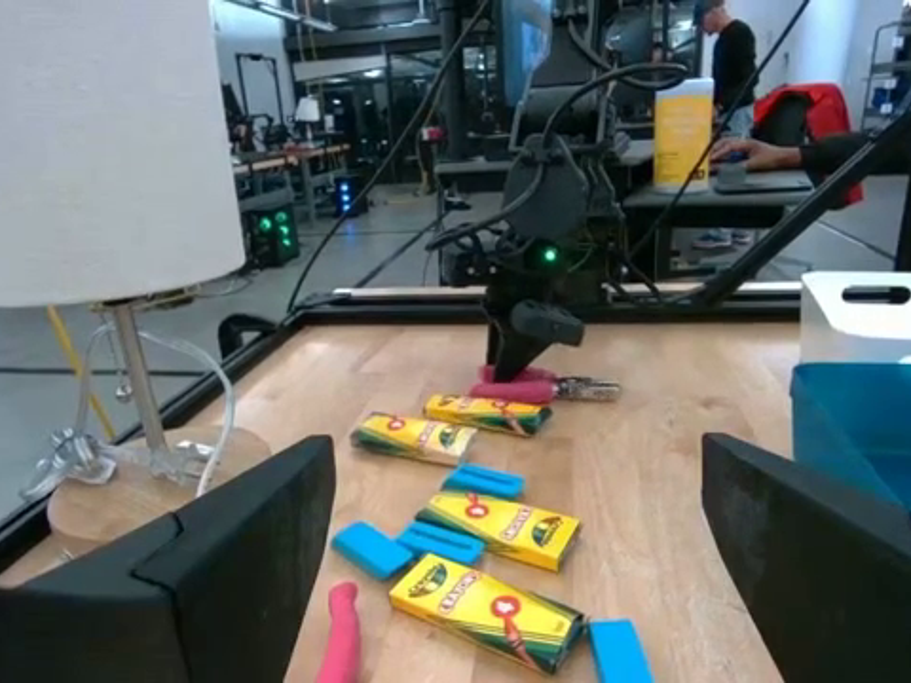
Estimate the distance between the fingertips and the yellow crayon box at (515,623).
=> Distance from the claw tips to the yellow crayon box at (515,623) is estimated at 221 millimeters.
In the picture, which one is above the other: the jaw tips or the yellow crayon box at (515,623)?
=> The jaw tips appear above the yellow crayon box at (515,623) in the picture.
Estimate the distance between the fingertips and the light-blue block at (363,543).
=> Distance from the claw tips to the light-blue block at (363,543) is estimated at 285 millimeters.
